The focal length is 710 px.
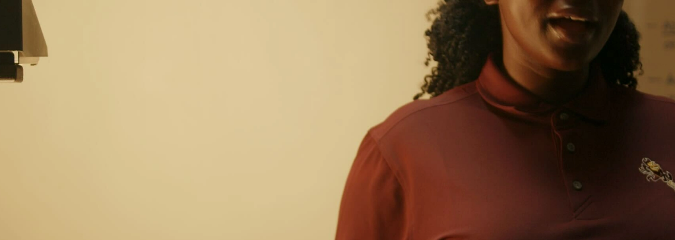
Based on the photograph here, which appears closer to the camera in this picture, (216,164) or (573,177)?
(573,177)

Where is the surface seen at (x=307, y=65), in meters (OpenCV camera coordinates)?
(-0.07, -0.12, 1.53)

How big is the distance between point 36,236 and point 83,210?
0.11m

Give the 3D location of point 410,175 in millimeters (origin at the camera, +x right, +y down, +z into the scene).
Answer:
(106, 80, 1058)

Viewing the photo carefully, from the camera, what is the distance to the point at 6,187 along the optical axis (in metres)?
1.48

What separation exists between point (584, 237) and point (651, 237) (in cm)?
9

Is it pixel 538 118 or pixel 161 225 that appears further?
pixel 161 225

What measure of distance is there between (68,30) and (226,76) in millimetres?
346

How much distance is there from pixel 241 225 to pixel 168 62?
0.38 metres

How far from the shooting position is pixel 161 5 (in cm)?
149

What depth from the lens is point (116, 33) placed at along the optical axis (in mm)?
1482

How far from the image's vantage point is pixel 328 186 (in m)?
1.57

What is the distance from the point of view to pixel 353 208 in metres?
1.09

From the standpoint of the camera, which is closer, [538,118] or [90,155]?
[538,118]

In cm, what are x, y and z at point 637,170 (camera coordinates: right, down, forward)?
(43, 7, 105)

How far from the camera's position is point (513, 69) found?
1.09 m

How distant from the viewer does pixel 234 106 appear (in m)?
1.53

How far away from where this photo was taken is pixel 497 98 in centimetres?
109

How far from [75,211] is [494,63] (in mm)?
934

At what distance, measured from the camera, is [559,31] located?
1.00 metres

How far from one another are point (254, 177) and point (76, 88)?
1.39ft
